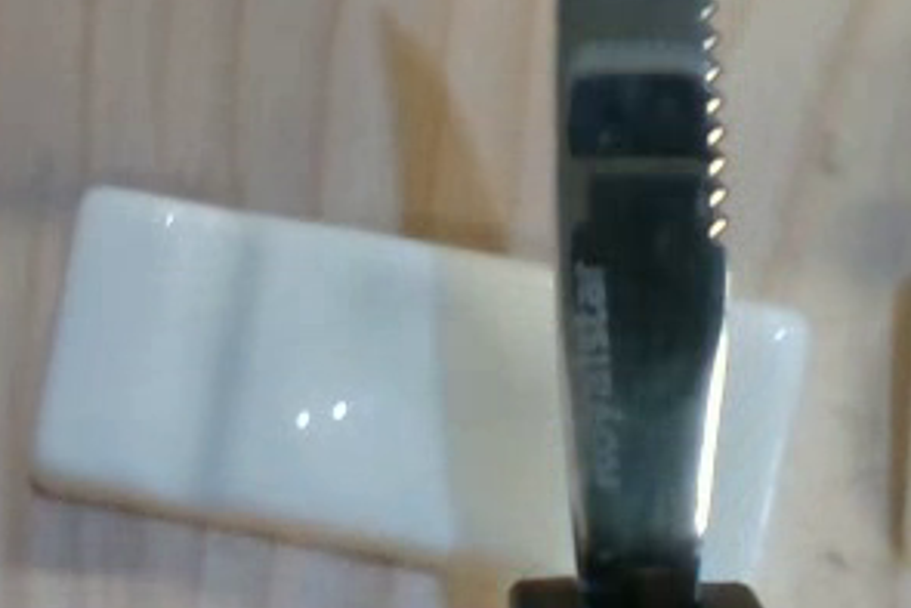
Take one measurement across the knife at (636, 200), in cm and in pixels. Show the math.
Actual size ≈ 1.4 cm
Endpoints: (558, 201), (722, 199)
Size in pixels = sqrt((722 - 558)^2 + (201 - 199)^2) = 164 px
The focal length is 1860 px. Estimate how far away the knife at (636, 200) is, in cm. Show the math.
Depth = focal length * actual size / size in pixels = 1860 * 1.4 / 164 = 15.9 cm
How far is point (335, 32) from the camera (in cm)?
29.1
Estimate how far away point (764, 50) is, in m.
0.282
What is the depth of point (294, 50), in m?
0.292
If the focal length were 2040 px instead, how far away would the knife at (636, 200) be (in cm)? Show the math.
Depth = focal length * actual size / size in pixels = 2040 * 1.4 / 164 = 17.4 cm
